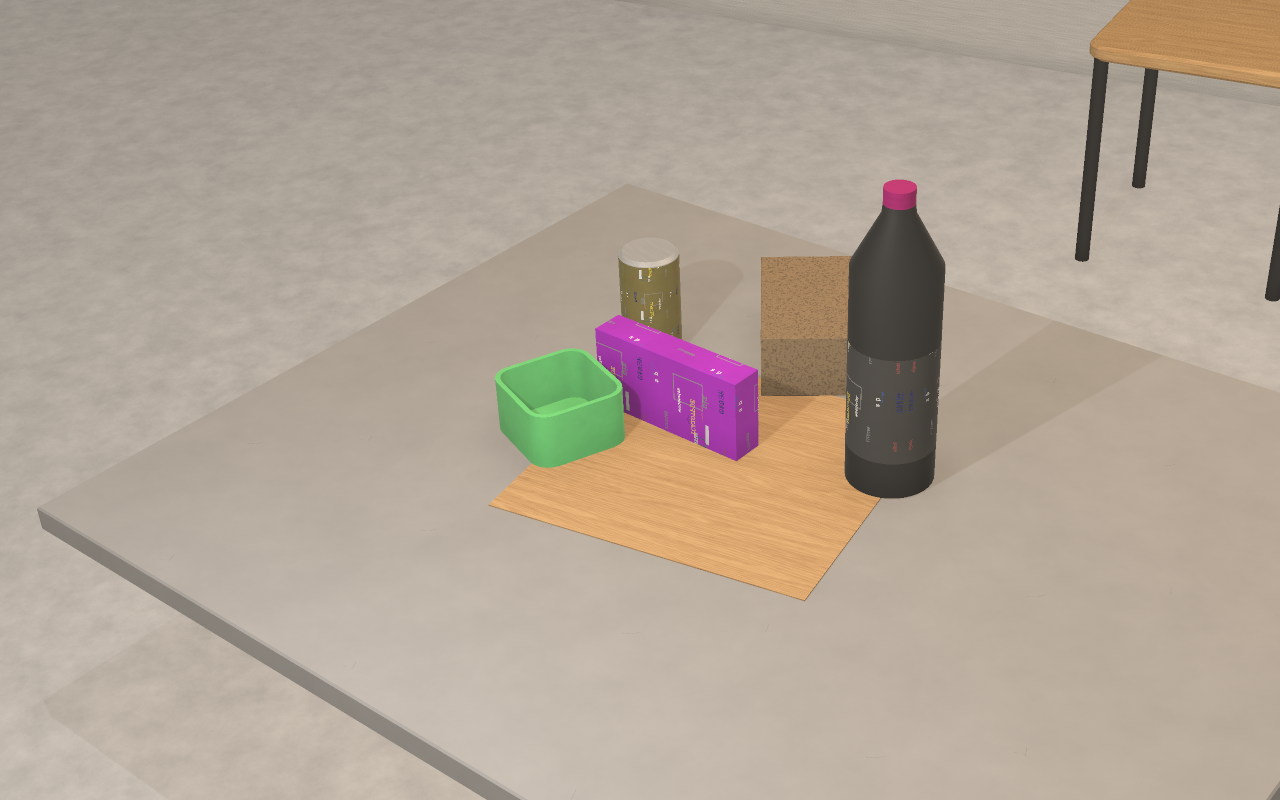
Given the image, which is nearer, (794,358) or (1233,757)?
(1233,757)

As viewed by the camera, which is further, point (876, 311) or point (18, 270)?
point (18, 270)

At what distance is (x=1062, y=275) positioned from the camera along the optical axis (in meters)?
3.57

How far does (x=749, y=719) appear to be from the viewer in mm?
1471

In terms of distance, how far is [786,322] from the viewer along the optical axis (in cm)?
188.0

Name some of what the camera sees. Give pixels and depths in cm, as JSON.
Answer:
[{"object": "bin", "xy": [556, 393], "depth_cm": 189.0}, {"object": "bottle", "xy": [894, 351], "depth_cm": 163.7}]

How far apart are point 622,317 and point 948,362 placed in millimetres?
364

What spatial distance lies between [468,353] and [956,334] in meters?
0.55

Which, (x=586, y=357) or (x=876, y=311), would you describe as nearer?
(x=876, y=311)

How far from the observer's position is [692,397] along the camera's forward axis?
1792mm

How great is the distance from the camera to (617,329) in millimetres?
1842

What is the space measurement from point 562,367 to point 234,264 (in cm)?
206.2

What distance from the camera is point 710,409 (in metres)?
1.78

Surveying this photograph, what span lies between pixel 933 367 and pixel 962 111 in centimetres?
275.3

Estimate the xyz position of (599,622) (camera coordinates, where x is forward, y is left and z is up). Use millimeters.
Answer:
(1586, 36, -198)

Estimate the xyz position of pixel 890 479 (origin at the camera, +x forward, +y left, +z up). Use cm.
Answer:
(171.2, -24.1, -7.6)

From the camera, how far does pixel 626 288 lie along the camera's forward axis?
1925 mm

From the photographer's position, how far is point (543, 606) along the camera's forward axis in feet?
5.28
